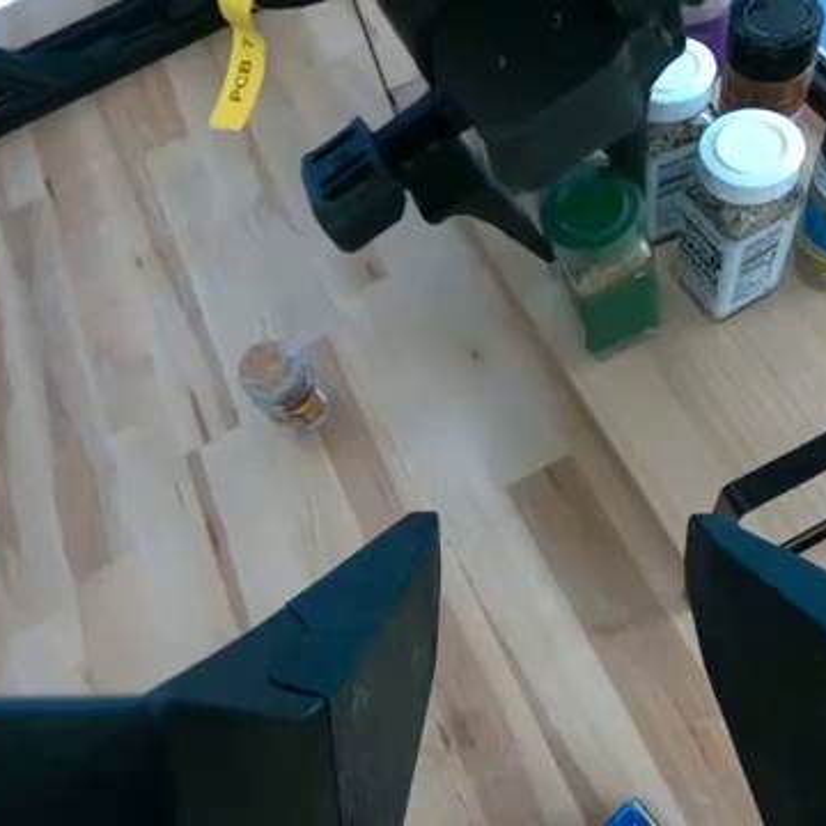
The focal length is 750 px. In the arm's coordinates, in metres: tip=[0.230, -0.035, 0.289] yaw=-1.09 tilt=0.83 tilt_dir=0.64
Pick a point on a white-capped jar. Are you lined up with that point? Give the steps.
White-capped jar: at (746, 193)
Spot straight below the gripper: (618, 713)
Offset right in the image ≈ 0.071 m
Offset up in the image ≈ 0.196 m
Image right, in the arm's axes = (cos(yaw), sin(yaw)) = (cos(-1.09), sin(-1.09)) = (0.462, -0.887)
Image up, in the arm's axes = (-sin(yaw), cos(yaw)) = (0.887, 0.462)
Move = offset right * image right + offset up * image up = 0.071 * (0.462, -0.887) + 0.196 * (0.887, 0.462) = (0.207, 0.028) m
New position = tip + move = (0.230, -0.035) + (0.207, 0.028) = (0.437, -0.007) m
Distance to move = sqrt(0.207^2 + 0.028^2) = 0.209 m
Lined up (within 0.02 m)? 0.209 >= 0.02, so no
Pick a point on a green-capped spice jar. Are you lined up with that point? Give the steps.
Green-capped spice jar: at (593, 203)
Spot straight below the gripper: (618, 713)
Offset right in the image ≈ 0.005 m, ignoring height (the point only appears left of the landing spot because of the viewpoint)
Offset up in the image ≈ 0.191 m
Image right, in the arm's axes = (cos(yaw), sin(yaw)) = (cos(-1.09), sin(-1.09)) = (0.462, -0.887)
Image up, in the arm's axes = (-sin(yaw), cos(yaw)) = (0.887, 0.462)
Move = offset right * image right + offset up * image up = 0.005 * (0.462, -0.887) + 0.191 * (0.887, 0.462) = (0.172, 0.084) m
New position = tip + move = (0.230, -0.035) + (0.172, 0.084) = (0.402, 0.049) m
Distance to move = sqrt(0.172^2 + 0.084^2) = 0.191 m
Lined up (within 0.02 m)? 0.191 >= 0.02, so no
